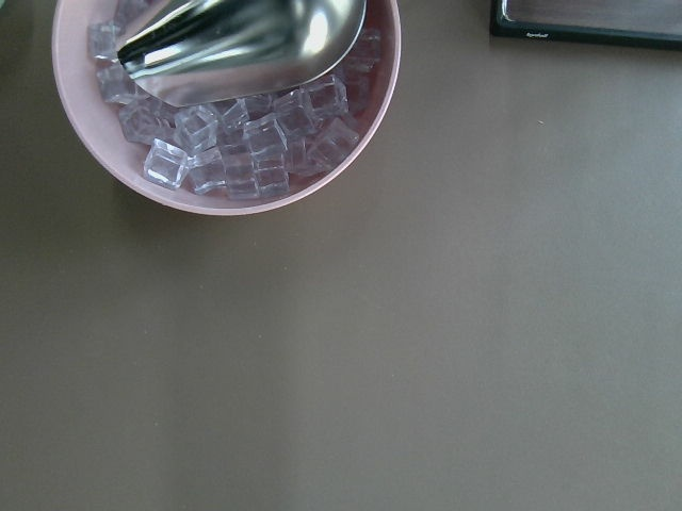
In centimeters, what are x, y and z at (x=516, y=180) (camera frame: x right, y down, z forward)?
(13.3, -5.6, 37.6)

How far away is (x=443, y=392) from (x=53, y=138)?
0.356 metres

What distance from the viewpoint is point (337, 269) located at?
375 mm

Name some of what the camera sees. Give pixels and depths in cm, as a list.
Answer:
- ice bowl (229, 118): 31.6 cm

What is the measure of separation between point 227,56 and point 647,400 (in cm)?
38.4

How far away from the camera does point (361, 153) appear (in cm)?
37.9

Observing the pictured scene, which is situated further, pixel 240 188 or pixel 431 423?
pixel 431 423

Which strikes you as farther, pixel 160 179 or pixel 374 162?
pixel 374 162

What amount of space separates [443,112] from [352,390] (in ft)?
0.733

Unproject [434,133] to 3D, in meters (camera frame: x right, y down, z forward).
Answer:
(0.070, -0.092, 0.378)

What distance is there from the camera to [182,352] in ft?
1.227

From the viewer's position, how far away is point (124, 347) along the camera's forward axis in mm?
374

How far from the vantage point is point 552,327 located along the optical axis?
0.374 m

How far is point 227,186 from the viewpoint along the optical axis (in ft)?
1.079

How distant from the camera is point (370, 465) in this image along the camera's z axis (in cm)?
37.2

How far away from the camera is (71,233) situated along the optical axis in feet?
1.235

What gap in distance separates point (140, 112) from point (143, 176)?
4.6 centimetres

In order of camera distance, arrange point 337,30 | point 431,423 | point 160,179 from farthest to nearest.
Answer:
point 431,423
point 160,179
point 337,30
